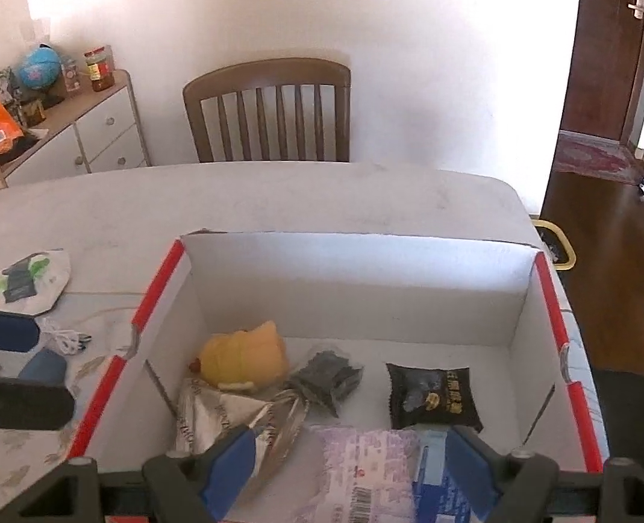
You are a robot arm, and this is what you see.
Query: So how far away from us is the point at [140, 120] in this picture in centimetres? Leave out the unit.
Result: 132.3
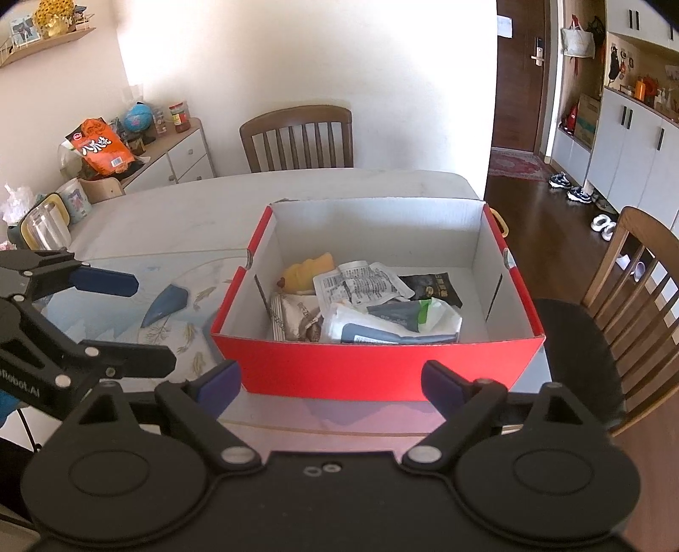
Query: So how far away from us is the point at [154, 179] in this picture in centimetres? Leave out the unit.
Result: 95.6
